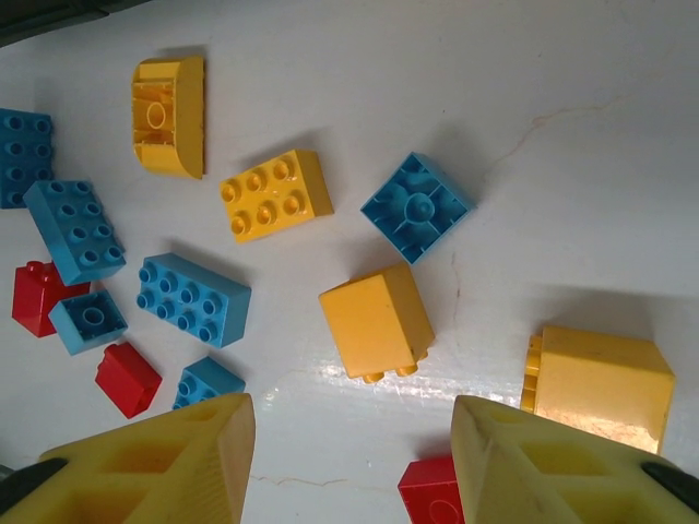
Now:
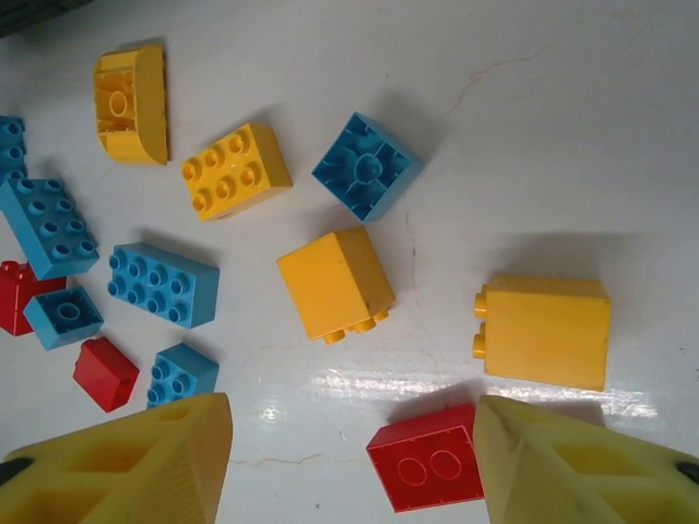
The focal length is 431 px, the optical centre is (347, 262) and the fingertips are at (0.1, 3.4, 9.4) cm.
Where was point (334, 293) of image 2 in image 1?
[378, 336]
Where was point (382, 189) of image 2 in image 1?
[434, 232]
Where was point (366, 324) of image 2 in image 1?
[409, 369]
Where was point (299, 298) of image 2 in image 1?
[341, 336]
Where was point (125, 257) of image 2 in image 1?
[155, 270]
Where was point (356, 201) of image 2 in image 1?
[405, 241]
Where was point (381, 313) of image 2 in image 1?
[423, 356]
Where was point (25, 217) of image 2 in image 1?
[54, 222]
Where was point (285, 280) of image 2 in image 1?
[326, 316]
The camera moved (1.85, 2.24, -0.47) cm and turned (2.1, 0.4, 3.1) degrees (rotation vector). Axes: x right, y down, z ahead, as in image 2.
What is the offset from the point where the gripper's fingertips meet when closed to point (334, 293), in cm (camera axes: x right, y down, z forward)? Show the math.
Match in image 1: (378, 336)
Lens distortion: small
Without the rotation = (378, 336) rotated by (-2.1, -0.4, -3.1) degrees = (380, 351)
Disparity in y = 351 − 293 = 58 px
Pixels from centre = 351 − 262 = 89 px
Depth = (focal length × move down − pixels from centre × move ahead) ÷ disparity = (431 × 2.24 − 89 × (-0.47)) ÷ 58 = (965.44 − (-41.83)) ÷ 58 = 1007.27 ÷ 58 = 17.4 cm
Right of the camera = (x − centre x) × depth ÷ focal length = (334 − 347) × 17.4 ÷ 431 = -0.5 cm
Down from the camera = (y − centre y) × depth ÷ focal length = (293 − 262) × 17.4 ÷ 431 = 1.3 cm
Offset = (right, down, depth) − fingertips = (-0.5, 1.3, 17.4) − (0.1, 3.4, 9.4) = (-0.6, -2.1, 8.0) cm
If I closed now, would that point be between the fingertips? no
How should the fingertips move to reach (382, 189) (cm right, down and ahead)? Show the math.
Match in image 1: (434, 232)
Lens distortion: small
Without the rotation = (434, 232) rotated by (-2.1, -0.4, -3.1) degrees = (429, 243)
Disparity in y = 243 − 189 = 54 px
Pixels from centre = 243 − 262 = -19 px
Depth = (focal length × move down − pixels from centre × move ahead) ÷ disparity = (431 × 2.24 − (-19) × (-0.47)) ÷ 54 = (965.44 − 8.93) ÷ 54 = 956.51 ÷ 54 = 17.7 cm
Right of the camera = (x − centre x) × depth ÷ focal length = (382 − 347) × 17.7 ÷ 431 = 1.4 cm
Down from the camera = (y − centre y) × depth ÷ focal length = (189 − 262) × 17.7 ÷ 431 = -3.0 cm
Offset = (right, down, depth) − fingertips = (1.4, -3.0, 17.7) − (0.1, 3.4, 9.4) = (1.3, -6.4, 8.3) cm
If I closed now, would that point be between the fingertips? no
